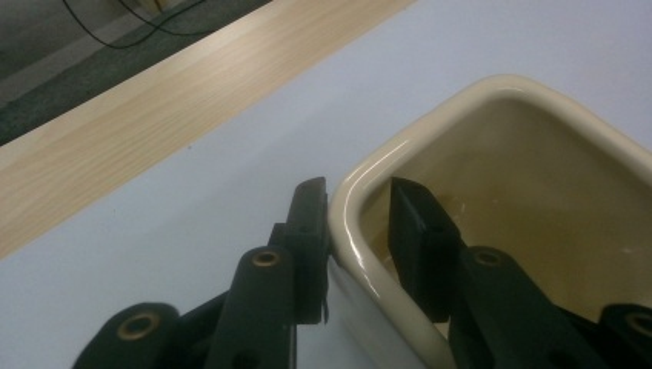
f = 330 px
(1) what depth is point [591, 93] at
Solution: 0.23 m
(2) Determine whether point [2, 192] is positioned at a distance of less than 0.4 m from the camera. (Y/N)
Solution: Y
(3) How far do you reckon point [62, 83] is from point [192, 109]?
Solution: 1.19 m
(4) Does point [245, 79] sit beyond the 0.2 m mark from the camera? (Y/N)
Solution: Y
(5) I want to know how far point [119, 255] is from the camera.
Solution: 0.18 m
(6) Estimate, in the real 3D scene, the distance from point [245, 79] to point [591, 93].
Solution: 0.26 m
